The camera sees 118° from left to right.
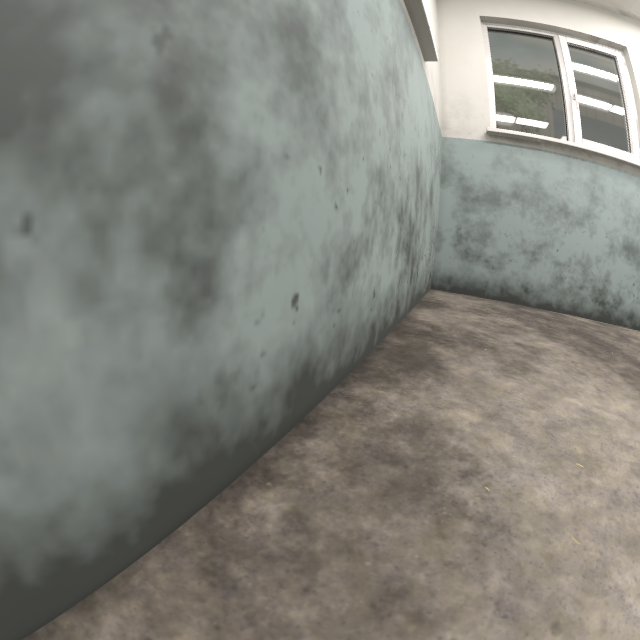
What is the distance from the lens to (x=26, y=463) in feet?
0.336

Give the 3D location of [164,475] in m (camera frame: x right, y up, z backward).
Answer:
(-0.125, -0.125, -0.205)

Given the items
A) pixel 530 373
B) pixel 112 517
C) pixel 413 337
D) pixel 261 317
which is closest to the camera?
pixel 112 517

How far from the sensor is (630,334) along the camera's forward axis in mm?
1177

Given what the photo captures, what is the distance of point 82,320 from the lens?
5.38 inches

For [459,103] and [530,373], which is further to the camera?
[459,103]

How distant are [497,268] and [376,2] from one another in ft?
5.620

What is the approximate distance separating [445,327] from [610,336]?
3.443 feet

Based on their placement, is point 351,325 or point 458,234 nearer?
point 351,325

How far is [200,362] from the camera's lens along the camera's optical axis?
23.2 centimetres

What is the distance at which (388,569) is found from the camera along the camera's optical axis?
0.653 feet

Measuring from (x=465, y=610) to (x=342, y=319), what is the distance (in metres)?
0.436

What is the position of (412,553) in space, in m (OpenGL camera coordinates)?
(0.083, -0.210, -0.214)

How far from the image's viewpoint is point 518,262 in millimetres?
1668

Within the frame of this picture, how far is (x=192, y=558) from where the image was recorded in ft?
0.629

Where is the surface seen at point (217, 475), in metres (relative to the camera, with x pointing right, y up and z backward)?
(-0.102, -0.154, -0.269)

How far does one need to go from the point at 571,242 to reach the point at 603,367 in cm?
124.9

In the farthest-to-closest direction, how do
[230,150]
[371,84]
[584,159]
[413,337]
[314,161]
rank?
[584,159] > [413,337] > [371,84] > [314,161] > [230,150]

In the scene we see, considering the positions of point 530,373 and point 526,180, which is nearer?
point 530,373

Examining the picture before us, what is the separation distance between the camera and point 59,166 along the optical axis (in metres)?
0.103

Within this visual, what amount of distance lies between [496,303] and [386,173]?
4.650 feet

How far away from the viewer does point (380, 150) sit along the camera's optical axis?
55.0 cm

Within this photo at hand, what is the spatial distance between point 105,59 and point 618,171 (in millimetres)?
2490
